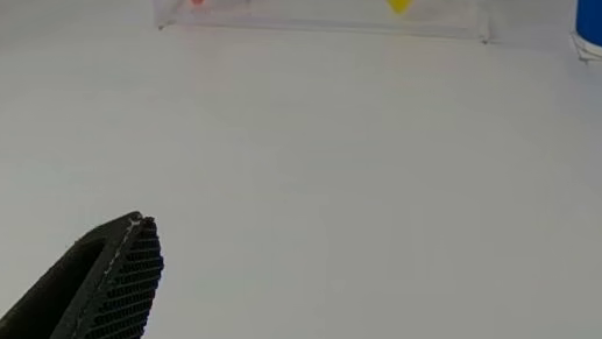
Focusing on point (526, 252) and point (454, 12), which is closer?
point (526, 252)

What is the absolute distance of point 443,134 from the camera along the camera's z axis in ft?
1.40

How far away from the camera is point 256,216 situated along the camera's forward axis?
0.36 m

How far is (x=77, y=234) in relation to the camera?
1.169ft

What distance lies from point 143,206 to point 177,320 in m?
0.09

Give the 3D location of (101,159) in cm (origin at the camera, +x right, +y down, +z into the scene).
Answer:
(-10.3, -0.4, 41.4)

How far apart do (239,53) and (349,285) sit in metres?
0.25

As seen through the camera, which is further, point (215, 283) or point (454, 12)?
point (454, 12)

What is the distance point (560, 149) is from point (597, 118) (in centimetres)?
4.9

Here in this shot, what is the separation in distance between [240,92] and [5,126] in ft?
0.43

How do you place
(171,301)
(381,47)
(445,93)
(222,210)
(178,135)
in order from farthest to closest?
(381,47) > (445,93) > (178,135) > (222,210) > (171,301)

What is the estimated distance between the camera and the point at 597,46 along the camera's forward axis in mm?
509

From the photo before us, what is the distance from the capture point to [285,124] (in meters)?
0.44

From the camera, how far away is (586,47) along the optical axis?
0.52 meters

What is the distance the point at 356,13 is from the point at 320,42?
0.04m

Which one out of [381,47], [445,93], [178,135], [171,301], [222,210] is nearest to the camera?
[171,301]

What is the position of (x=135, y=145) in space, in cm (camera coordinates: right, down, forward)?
(-8.8, -1.2, 42.5)

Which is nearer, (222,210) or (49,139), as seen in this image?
(222,210)

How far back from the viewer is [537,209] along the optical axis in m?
0.36

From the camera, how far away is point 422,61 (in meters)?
0.51

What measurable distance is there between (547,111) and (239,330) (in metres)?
0.25

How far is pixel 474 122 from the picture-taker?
1.444ft

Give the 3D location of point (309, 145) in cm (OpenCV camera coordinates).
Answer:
(0.5, -1.3, 42.2)
